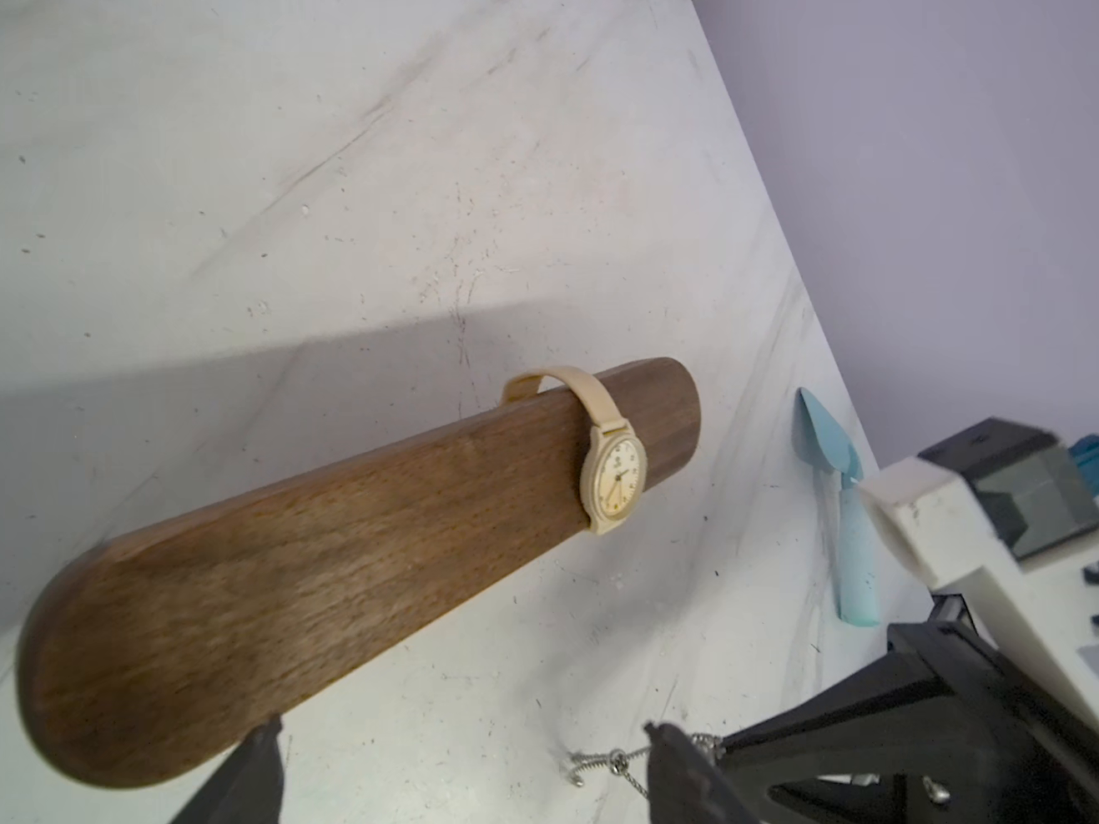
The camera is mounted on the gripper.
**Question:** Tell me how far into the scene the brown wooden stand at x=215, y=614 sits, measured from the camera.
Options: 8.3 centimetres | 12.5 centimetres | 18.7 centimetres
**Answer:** 12.5 centimetres

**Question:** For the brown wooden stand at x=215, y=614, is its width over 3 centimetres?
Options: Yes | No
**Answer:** Yes

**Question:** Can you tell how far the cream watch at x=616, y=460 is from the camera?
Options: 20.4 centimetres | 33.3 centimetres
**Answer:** 20.4 centimetres

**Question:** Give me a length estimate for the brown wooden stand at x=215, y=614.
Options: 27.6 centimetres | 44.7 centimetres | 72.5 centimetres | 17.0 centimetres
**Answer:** 17.0 centimetres

